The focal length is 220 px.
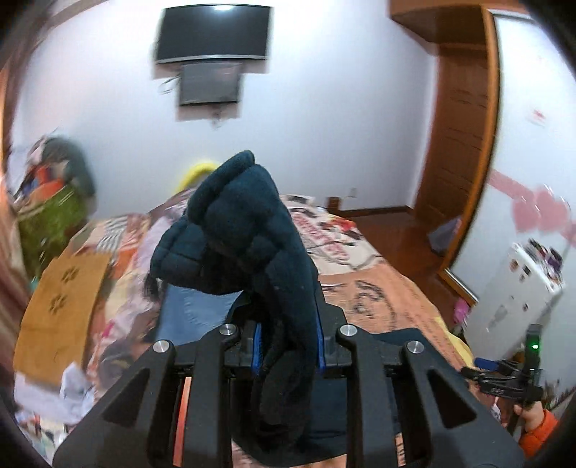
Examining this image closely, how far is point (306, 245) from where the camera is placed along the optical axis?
0.650 metres

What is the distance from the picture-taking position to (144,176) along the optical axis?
127.1cm

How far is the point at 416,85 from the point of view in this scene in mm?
1555

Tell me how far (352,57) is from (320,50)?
0.930ft

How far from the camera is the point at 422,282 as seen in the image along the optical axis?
51.52 inches

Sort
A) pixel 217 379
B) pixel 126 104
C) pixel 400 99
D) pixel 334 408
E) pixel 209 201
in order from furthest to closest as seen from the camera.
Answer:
1. pixel 400 99
2. pixel 126 104
3. pixel 334 408
4. pixel 209 201
5. pixel 217 379

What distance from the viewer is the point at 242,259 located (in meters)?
0.080

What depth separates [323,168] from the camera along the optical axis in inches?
68.94

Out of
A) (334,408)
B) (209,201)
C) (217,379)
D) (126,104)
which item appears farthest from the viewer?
(126,104)

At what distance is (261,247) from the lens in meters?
0.079

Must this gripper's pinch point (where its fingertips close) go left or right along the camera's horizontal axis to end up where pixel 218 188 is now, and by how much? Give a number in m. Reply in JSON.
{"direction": "left", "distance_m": 0.025}

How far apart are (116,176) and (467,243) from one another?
245.8 centimetres

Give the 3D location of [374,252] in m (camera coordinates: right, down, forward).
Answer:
(0.256, 0.062, 0.626)

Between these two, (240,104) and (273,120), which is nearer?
(240,104)

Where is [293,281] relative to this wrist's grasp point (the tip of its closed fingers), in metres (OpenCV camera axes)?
(0.002, -0.016, -0.049)

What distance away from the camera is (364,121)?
5.353ft

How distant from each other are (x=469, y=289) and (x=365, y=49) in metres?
1.994

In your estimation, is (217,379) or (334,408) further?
(334,408)

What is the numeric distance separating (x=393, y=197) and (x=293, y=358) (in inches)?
96.53

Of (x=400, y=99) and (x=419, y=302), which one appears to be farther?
(x=400, y=99)

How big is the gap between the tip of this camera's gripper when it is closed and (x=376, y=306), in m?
0.400

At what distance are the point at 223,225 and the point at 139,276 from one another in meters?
0.605

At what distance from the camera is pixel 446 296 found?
1.172 m

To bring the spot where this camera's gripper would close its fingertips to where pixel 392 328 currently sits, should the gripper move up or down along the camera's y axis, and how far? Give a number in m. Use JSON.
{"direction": "down", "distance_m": 0.170}

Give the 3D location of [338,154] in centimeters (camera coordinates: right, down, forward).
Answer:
(41.0, -63.8, 172.2)

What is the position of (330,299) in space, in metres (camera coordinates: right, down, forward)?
(0.088, 0.142, 0.450)
